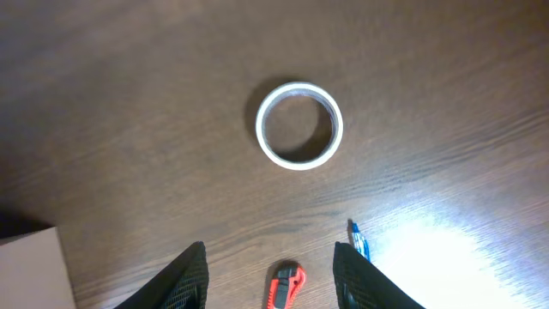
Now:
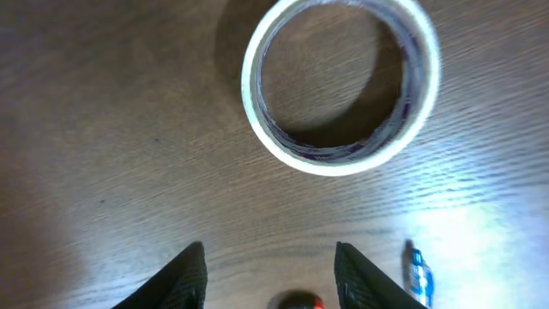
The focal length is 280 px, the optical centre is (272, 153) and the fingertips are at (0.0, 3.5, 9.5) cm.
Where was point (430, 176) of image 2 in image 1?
[354, 177]
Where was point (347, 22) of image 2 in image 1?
[304, 103]
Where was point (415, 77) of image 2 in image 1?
[334, 124]
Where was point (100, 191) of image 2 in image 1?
[170, 191]
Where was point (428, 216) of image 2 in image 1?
[358, 202]
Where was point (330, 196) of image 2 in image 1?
[302, 190]
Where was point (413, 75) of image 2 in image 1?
[333, 123]
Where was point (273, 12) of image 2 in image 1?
[270, 97]
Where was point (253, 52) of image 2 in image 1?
[262, 115]
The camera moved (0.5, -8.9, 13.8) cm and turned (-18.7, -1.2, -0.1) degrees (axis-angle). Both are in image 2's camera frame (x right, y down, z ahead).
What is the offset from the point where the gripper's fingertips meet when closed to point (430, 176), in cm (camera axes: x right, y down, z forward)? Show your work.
Same point in image 1: (354, 177)
Lens distortion: small
With the camera's turn undone = (354, 177) rotated by (18.7, 1.2, 0.1) degrees = (363, 84)
Parallax in y = 84 - 176 = -92 px
Pixels from centre = 84 - 153 = -69 px
Depth = (focal length * move down - pixels from centre * move ahead) / parallax = (280 * (-8.9) - (-69) * 13.8) / (-92) = (-2492 - (-952.2)) / (-92) = -1539.8 / (-92) = 16.7 cm
Right of the camera = (x - centre x) * depth / focal length = (430 - 272) * 16.7 / 280 = 9.4 cm
Down from the camera = (y - centre y) * depth / focal length = (176 - 153) * 16.7 / 280 = 1.4 cm
From the fingertips = (right, down, depth) - fingertips = (9.4, 1.4, 16.7) - (0.0, 3.5, 9.5) = (9.4, -2.1, 7.2) cm
Would closing now pinch that exact spot? no
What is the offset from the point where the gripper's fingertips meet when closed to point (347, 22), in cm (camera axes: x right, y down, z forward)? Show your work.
Same point in image 1: (304, 103)
Lens distortion: small
With the camera's turn undone = (304, 103) rotated by (18.7, 1.2, 0.1) degrees = (315, -1)
Parallax in x = 315 - 347 = -32 px
Pixels from centre = 315 - 272 = 43 px
Depth = (focal length * move right - pixels from centre * move ahead) / parallax = (280 * 0.5 - 43 * 13.8) / (-32) = (140 - 593.4) / (-32) = -453.4 / (-32) = 14.2 cm
Right of the camera = (x - centre x) * depth / focal length = (347 - 272) * 14.2 / 280 = 3.8 cm
Down from the camera = (y - centre y) * depth / focal length = (22 - 153) * 14.2 / 280 = -6.6 cm
From the fingertips = (right, down, depth) - fingertips = (3.8, -6.6, 14.2) - (0.0, 3.5, 9.5) = (3.8, -10.1, 4.7) cm
Would closing now pinch that exact spot? no
